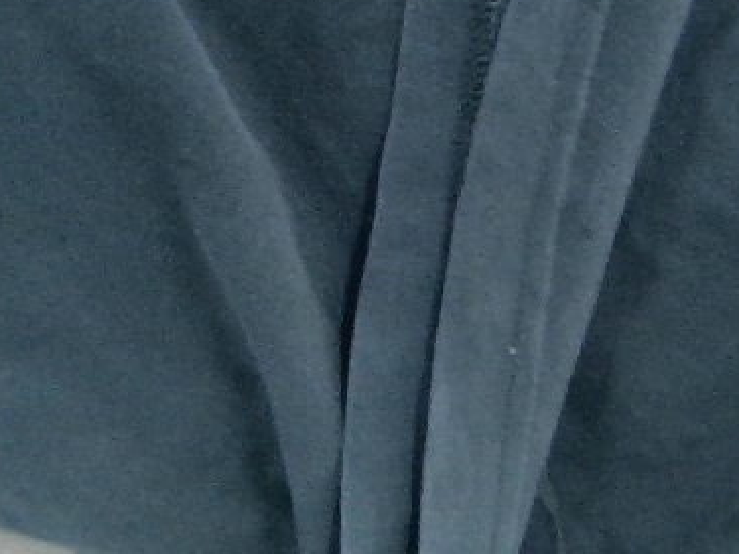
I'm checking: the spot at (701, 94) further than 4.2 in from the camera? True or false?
True.
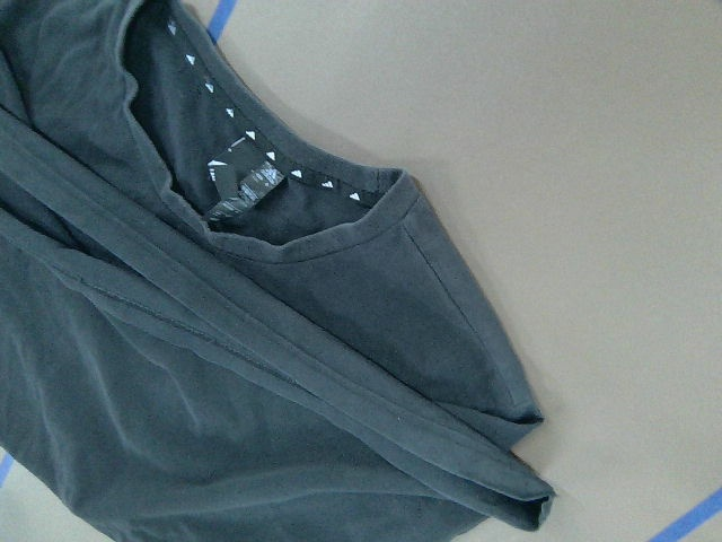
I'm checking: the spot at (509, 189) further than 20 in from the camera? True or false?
False.
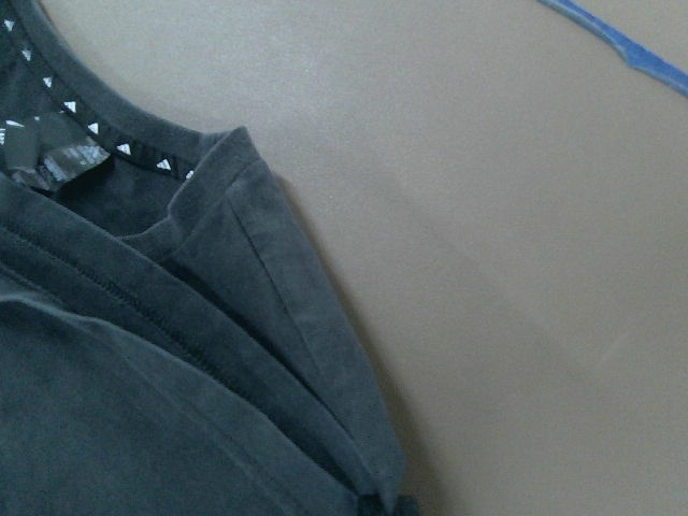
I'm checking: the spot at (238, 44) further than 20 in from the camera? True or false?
False.
